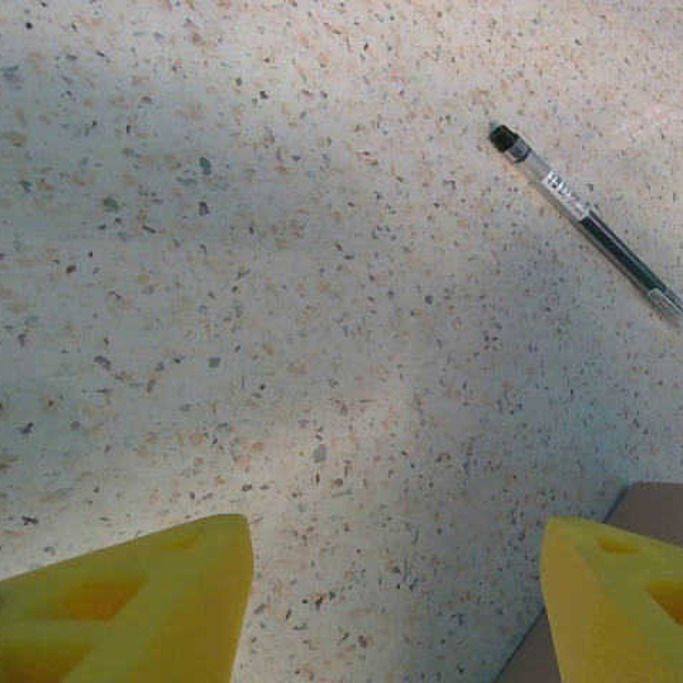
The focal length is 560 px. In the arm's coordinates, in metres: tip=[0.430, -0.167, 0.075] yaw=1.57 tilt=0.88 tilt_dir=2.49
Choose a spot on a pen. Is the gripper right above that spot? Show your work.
Pen: pixel (517, 150)
Where the gripper would land: (256, 509)
Offset right in the image ≈ 0.092 m
Offset up in the image ≈ 0.127 m
Image right, in the arm's axes = (cos(yaw), sin(yaw)) = (cos(1.57), sin(1.57)) = (0.001, 1.000)
Image up, in the arm's axes = (-sin(yaw), cos(yaw)) = (-1.000, 0.001)
Move = offset right * image right + offset up * image up = 0.092 * (0.001, 1.000) + 0.127 * (-1.000, 0.001) = (-0.127, 0.092) m
Target = tip + move = (0.430, -0.167) + (-0.127, 0.092) = (0.303, -0.075) m
Length of the move = sqrt((-0.127)^2 + 0.092^2) = 0.157 m
Lined up (within 0.02 m)? 0.157 >= 0.02, so no
